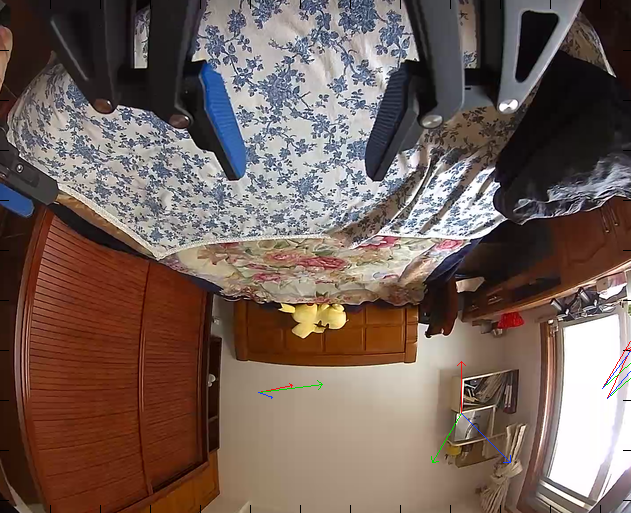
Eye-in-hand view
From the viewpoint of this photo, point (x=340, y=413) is 74 inches away.
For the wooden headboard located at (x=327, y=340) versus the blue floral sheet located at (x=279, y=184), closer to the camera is the blue floral sheet.
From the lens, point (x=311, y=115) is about 16 inches away.
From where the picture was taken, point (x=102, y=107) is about 2 inches away.
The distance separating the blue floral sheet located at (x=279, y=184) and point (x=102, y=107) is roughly 23 inches.
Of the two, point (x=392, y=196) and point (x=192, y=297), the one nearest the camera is point (x=392, y=196).
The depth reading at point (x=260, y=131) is 18 inches.
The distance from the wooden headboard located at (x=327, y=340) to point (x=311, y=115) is 71 inches.
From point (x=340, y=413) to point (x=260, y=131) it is 82 inches.
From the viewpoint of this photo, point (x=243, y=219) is 32 inches away.
